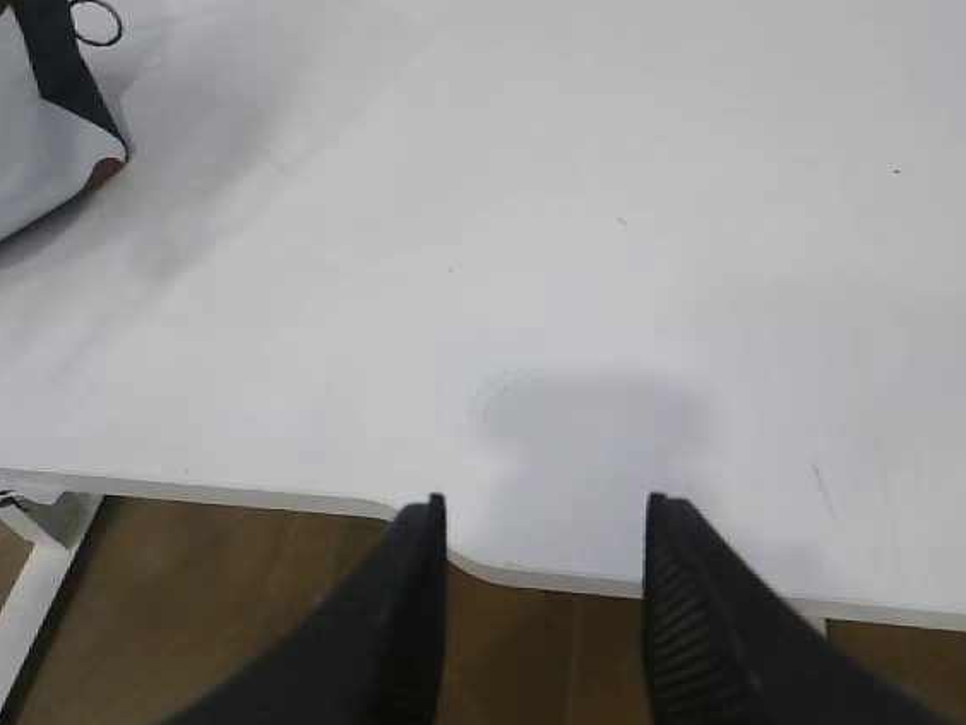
From the jaws, how far left or right is the bag at pixel <59, 143>?
247 millimeters to the left
Tool tip moves 200 millimeters along its heading. Still short of the bag at pixel <59, 143> afterwards? Answer yes or no.
yes
How far vertically does the bag at pixel <59, 143> sit from the gripper's forward line, in the gripper's own frame?
1 millimeter up
